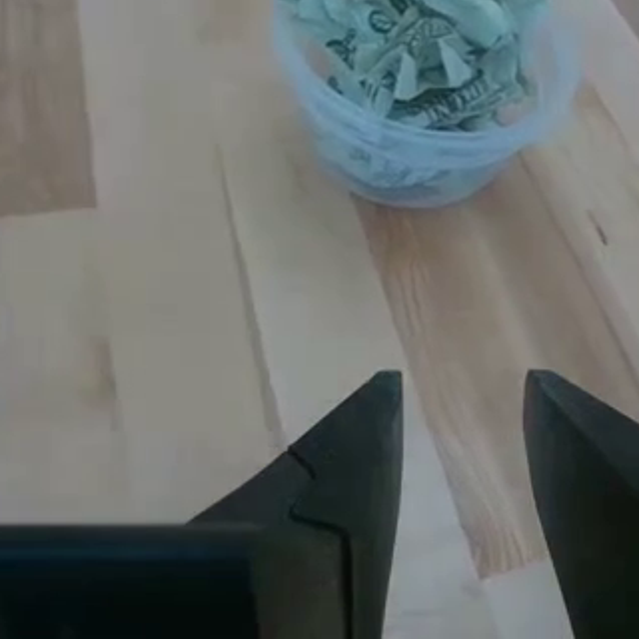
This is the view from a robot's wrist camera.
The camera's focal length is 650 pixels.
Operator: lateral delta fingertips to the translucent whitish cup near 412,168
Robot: 0.8cm to the left
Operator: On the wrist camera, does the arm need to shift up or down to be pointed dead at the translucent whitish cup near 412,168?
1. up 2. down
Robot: 1
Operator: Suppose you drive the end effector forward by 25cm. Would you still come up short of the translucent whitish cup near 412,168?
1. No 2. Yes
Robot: 1
